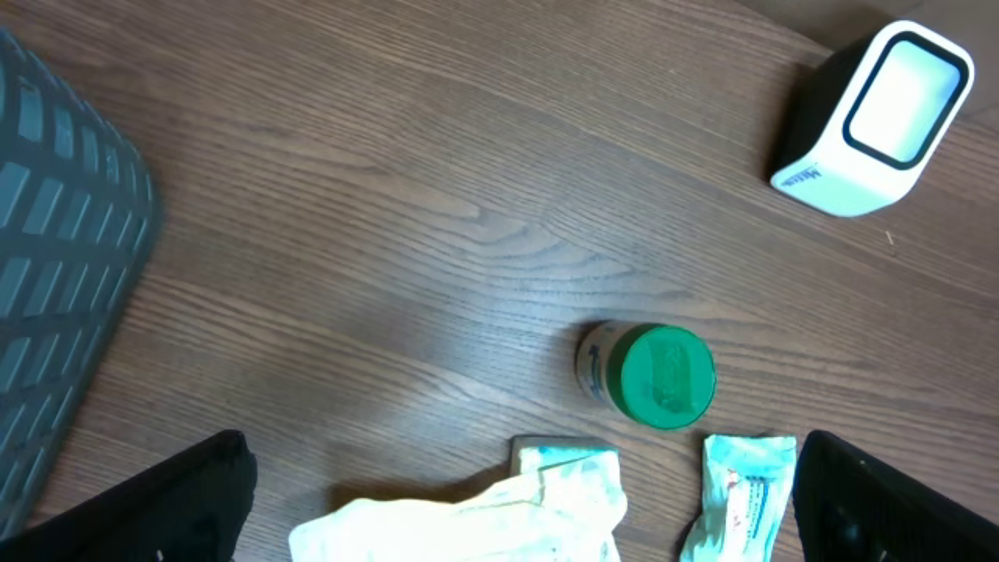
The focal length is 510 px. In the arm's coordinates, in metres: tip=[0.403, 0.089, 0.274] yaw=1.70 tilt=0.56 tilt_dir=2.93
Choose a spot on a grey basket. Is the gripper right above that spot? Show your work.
Grey basket: pixel (78, 194)
Where the gripper would land: (421, 355)
Gap right in the picture ≈ -0.158 m
Gap up in the picture ≈ 0.080 m
Picture right, in the arm's axes = (cos(yaw), sin(yaw)) = (cos(1.70), sin(1.70)) = (-0.129, 0.992)
Picture up, in the arm's axes = (-sin(yaw), cos(yaw)) = (-0.992, -0.129)
Move = gap right × picture right + gap up × picture up = -0.158 × (-0.129, 0.992) + 0.080 × (-0.992, -0.129) = (-0.059, -0.167) m
Target = tip + move = (0.403, 0.089) + (-0.059, -0.167) = (0.344, -0.078) m
Distance to move = √((-0.059)² + (-0.167)²) = 0.177 m
Lined up (within 0.02 m)? 0.177 ≥ 0.02, so no
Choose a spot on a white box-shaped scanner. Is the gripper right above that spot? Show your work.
White box-shaped scanner: pixel (882, 96)
Where the gripper would land: (421, 355)
Gap right in the picture ≈ 0.322 m
Gap up in the picture ≈ 0.191 m
Picture right, in the arm's axes = (cos(yaw), sin(yaw)) = (cos(1.70), sin(1.70)) = (-0.129, 0.992)
Picture up, in the arm's axes = (-sin(yaw), cos(yaw)) = (-0.992, -0.129)
Move = gap right × picture right + gap up × picture up = 0.322 × (-0.129, 0.992) + 0.191 × (-0.992, -0.129) = (-0.231, 0.295) m
Target = tip + move = (0.403, 0.089) + (-0.231, 0.295) = (0.172, 0.384) m
Distance to move = √((-0.231)² + 0.295²) = 0.375 m
Lined up (within 0.02 m)? 0.375 ≥ 0.02, so no
